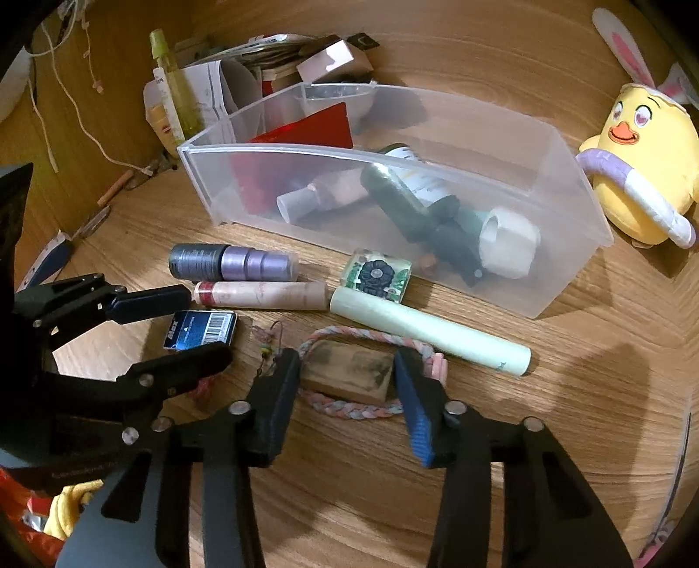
Between the wooden block at (347, 378) and the red packet at (306, 131), the nearer to the camera turns out to be the wooden block.
The range from the camera to the dark bottle at (406, 201) is 11.6 cm.
The depth at the white tape roll at (509, 249) is 10.8 cm.
From the spot at (399, 95) to the spot at (293, 358) it is 23.4 cm.
Measured from the camera, the spot at (366, 299) is 13.6 cm away.
The pale green tube at (430, 334) has a depth from the camera of 12.2 cm.
The camera is separated from the small flower-printed square at (378, 276) by 14.7 cm.
The Euclidean distance from the spot at (505, 341) to the white tape roll at (509, 249) measures 4.5 cm.
